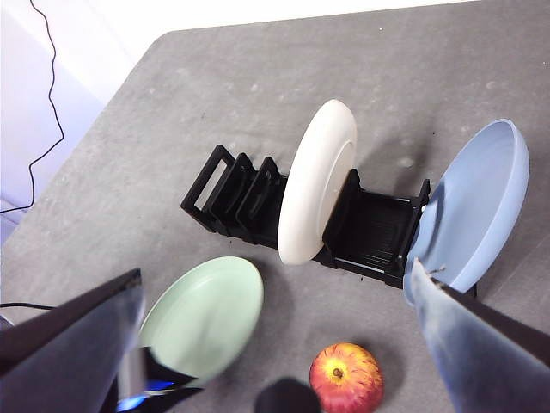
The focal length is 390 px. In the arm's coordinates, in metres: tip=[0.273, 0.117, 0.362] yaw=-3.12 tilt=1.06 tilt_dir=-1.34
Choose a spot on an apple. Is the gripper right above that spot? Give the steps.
Apple: at (346, 379)
Spot straight below the gripper: below the image
Error right in the image ≈ -0.035 m
Error up in the image ≈ 0.036 m
Image right, in the arm's axes = (cos(yaw), sin(yaw)) = (cos(-3.12), sin(-3.12)) = (-1.000, -0.022)
Image up, in the arm's axes = (-sin(yaw), cos(yaw)) = (0.022, -1.000)
Move = error right × image right + error up × image up = -0.035 × (-1.000, -0.022) + 0.036 × (0.022, -1.000) = (0.036, -0.035) m
Target = tip + move = (0.273, 0.117) + (0.036, -0.035) = (0.309, 0.082) m
Length of the move = √(0.036² + (-0.035)²) = 0.050 m
Lined up (within 0.02 m)? 0.050 ≥ 0.02, so no
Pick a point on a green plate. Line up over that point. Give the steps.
Green plate: at (199, 324)
Spot straight below the gripper: below the image
Error right in the image ≈ -0.248 m
Error up in the image ≈ 0.137 m
Image right, in the arm's axes = (cos(yaw), sin(yaw)) = (cos(-3.12), sin(-3.12)) = (-1.000, -0.022)
Image up, in the arm's axes = (-sin(yaw), cos(yaw)) = (0.022, -1.000)
Move = error right × image right + error up × image up = -0.248 × (-1.000, -0.022) + 0.137 × (0.022, -1.000) = (0.251, -0.132) m
Target = tip + move = (0.273, 0.117) + (0.251, -0.132) = (0.524, -0.015) m
Length of the move = √(0.251² + (-0.132)²) = 0.284 m
Lined up before moving (within 0.02 m)? 0.284 ≥ 0.02, so no
